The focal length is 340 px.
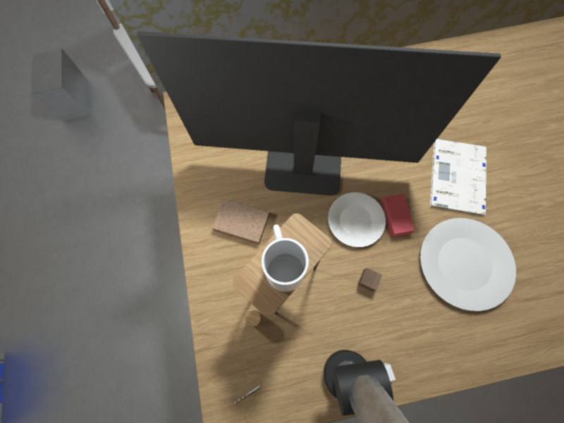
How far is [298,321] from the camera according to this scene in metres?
0.869

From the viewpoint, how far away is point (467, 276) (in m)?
0.892

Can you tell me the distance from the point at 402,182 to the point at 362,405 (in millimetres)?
639

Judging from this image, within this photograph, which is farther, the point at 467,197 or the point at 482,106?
the point at 482,106

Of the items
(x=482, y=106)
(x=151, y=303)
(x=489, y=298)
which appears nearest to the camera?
(x=489, y=298)

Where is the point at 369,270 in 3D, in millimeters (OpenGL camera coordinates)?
(224, -150, -865)

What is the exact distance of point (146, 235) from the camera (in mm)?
1769

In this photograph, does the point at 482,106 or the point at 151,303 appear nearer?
the point at 482,106

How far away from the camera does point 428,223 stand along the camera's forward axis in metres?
0.945

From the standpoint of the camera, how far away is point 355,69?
61.1 centimetres

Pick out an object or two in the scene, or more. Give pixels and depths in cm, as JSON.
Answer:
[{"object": "book", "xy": [459, 177], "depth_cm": 97.5}, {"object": "cylinder", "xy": [254, 318], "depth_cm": 81.0}, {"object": "plate", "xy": [357, 219], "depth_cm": 94.9}]

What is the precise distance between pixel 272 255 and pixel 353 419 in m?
1.248

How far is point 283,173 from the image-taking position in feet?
3.260

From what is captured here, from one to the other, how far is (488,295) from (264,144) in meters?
0.696

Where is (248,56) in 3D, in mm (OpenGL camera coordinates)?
(-60, 278, -606)

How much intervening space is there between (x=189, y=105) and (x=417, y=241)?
0.683m

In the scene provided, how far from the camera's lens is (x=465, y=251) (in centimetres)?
91.4

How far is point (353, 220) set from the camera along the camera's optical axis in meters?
0.949
